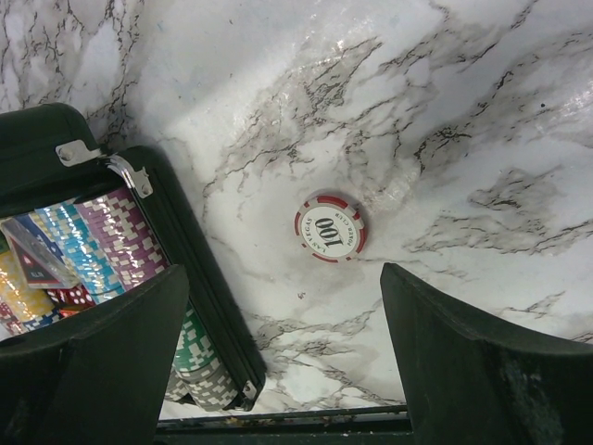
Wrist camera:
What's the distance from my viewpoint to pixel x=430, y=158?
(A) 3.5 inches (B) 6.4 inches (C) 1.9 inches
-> B
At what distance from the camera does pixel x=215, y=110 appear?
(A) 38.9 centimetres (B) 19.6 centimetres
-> B
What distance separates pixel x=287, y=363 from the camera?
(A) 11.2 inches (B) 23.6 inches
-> A
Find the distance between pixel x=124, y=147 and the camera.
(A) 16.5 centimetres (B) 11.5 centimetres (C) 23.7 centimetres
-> C
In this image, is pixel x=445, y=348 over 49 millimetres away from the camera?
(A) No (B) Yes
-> B
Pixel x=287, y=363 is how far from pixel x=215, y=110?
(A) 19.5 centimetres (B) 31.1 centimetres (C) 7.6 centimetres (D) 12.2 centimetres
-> A
